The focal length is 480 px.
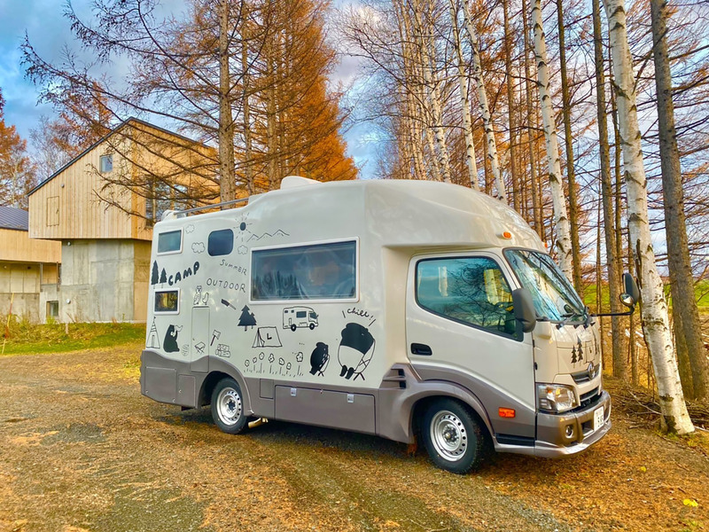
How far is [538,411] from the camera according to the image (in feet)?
13.7

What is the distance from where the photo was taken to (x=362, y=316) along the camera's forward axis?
508cm

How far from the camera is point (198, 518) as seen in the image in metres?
3.80

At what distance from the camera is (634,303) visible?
5.14 meters

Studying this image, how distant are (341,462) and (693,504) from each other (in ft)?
10.3

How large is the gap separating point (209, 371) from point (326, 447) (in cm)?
190

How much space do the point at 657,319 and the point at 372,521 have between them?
4.10m

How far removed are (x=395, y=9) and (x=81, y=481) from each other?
15376mm

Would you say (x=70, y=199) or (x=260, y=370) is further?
(x=70, y=199)

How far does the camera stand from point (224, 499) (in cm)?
416

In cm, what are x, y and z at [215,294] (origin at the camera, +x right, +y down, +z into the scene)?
(-186, 39, 645)

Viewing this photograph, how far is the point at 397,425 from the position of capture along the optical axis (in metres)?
4.78

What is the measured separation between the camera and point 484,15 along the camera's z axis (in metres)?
11.8

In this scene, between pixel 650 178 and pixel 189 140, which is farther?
pixel 189 140

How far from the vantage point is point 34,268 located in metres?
31.0

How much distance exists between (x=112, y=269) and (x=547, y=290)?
24.1 meters

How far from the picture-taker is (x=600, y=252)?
14.7m

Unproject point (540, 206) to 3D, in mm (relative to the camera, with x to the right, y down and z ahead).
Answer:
(5747, -1852, 14930)

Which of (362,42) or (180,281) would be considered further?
(362,42)

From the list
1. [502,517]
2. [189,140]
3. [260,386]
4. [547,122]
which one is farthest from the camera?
[189,140]

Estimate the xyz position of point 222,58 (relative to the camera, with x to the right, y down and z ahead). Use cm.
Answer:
(-295, -466, 1080)

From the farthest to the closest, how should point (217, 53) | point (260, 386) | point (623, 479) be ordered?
point (217, 53), point (260, 386), point (623, 479)

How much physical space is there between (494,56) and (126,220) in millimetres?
18459
